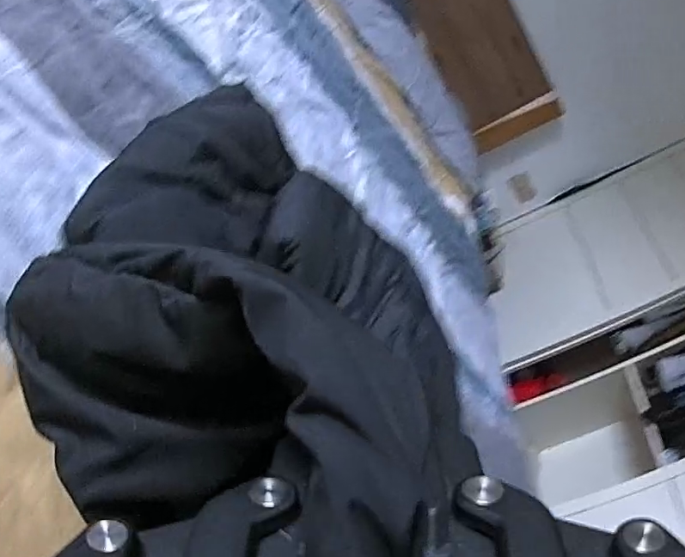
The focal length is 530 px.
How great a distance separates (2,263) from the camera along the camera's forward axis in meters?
0.284

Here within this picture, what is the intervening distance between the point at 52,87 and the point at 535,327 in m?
2.111

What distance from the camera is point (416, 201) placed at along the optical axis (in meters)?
1.277

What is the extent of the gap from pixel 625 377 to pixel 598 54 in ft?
4.534

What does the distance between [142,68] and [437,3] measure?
64.61 inches

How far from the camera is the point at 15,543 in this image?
0.218 metres

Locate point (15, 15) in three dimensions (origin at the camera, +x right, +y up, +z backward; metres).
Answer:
(-0.283, 0.217, -0.347)

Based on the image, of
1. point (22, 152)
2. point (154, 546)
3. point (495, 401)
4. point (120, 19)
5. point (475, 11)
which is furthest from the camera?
point (475, 11)

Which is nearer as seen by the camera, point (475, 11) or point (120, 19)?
point (120, 19)

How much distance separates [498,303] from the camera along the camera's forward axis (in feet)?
7.747

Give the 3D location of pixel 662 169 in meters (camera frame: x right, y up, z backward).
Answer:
(1.554, 0.518, -2.206)

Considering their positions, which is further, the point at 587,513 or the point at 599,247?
the point at 599,247

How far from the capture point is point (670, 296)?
5.980ft

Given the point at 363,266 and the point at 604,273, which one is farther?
the point at 604,273

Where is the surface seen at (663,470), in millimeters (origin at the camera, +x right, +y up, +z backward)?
(1034, -648, -1423)

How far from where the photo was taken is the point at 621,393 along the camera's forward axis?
2.018m

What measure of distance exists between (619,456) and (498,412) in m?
1.406

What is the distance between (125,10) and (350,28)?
1066 mm

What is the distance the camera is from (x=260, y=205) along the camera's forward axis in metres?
0.428

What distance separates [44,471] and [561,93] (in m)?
2.348

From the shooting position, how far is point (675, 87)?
2.009 metres

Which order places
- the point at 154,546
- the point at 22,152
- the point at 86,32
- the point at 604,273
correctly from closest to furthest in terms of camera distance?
1. the point at 154,546
2. the point at 22,152
3. the point at 86,32
4. the point at 604,273

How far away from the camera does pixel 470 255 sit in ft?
5.078
